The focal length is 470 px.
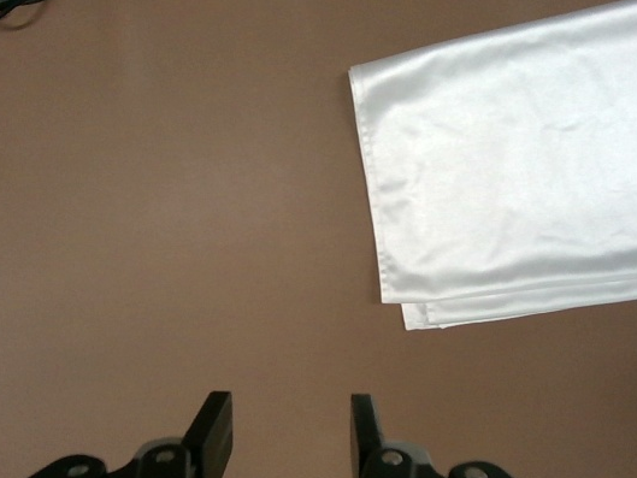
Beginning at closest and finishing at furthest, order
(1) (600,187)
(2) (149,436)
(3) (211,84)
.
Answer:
(1) (600,187)
(3) (211,84)
(2) (149,436)

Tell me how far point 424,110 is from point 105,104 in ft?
1.47

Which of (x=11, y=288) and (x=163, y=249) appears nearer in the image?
(x=163, y=249)

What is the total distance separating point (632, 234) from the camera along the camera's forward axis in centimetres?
56.9

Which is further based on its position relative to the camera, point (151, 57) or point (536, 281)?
point (151, 57)

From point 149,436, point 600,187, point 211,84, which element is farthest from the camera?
point 149,436

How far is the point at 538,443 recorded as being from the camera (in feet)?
2.02

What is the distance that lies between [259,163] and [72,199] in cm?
29.4

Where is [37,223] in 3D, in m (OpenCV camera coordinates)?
(-0.428, -0.024, 0.709)

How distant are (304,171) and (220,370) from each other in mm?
314

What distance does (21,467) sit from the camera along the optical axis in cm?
75.7

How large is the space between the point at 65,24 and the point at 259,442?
2.192 feet

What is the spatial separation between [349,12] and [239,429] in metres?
0.60

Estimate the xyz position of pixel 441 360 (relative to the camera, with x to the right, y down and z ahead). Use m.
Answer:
(0.166, 0.165, 0.626)

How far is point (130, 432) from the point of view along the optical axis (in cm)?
71.6

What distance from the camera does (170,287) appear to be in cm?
68.3

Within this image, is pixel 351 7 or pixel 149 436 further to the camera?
pixel 149 436

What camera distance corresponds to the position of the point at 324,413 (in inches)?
26.03

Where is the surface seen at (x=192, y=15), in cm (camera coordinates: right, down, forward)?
(-17.2, -30.5, 64.3)

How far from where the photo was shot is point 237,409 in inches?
26.88

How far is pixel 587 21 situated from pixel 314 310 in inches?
19.30

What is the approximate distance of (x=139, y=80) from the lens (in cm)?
66.3

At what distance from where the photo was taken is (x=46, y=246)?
0.71m
